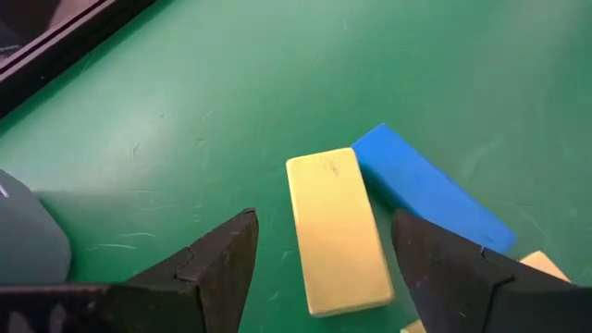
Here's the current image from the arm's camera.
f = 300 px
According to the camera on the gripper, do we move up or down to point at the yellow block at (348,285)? down
